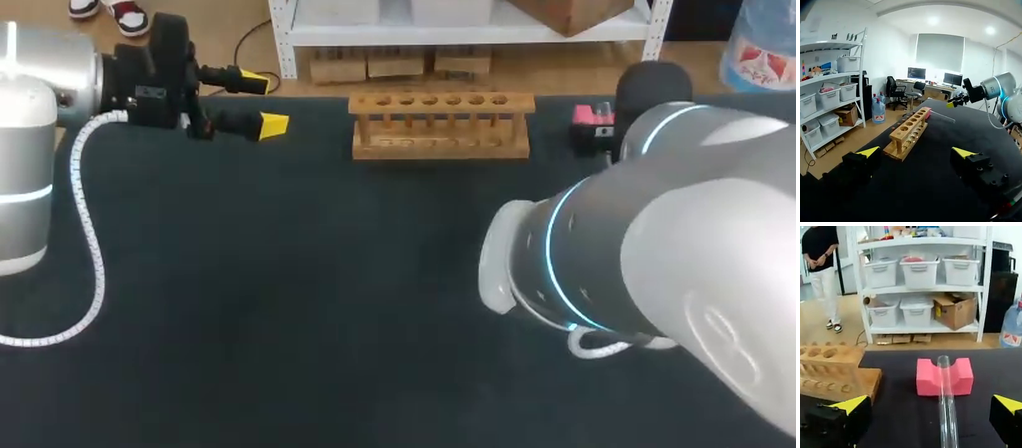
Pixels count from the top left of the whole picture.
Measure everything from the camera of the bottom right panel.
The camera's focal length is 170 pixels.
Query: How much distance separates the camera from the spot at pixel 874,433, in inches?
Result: approximately 7.3 in
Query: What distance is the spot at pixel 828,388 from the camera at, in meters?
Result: approximately 0.241 m
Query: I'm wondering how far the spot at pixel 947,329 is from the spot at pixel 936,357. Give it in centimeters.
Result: approximately 127.0 cm
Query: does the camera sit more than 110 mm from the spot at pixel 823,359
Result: yep
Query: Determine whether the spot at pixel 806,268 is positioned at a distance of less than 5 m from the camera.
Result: yep
